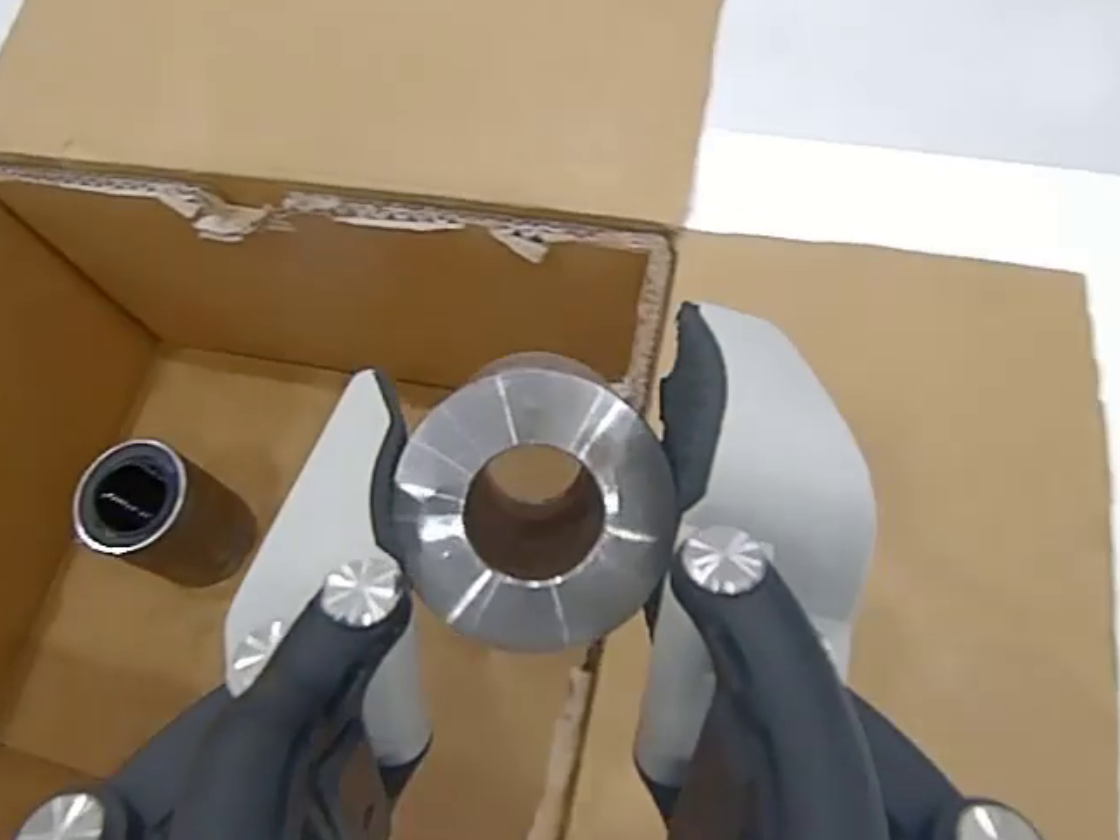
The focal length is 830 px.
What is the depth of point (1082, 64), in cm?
124.8
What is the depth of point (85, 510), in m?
0.35
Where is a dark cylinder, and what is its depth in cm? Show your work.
Position in the image: (148, 506)
Opposite edges: (145, 568), (187, 460)
Apparent span = √((187 - 145)² + (568 - 460)²) = 116 px
True span ≈ 4.9 cm
Distance = focal length × true span / apparent span = 830 × 4.9 / 116 = 35.1 cm
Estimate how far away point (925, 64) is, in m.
1.30
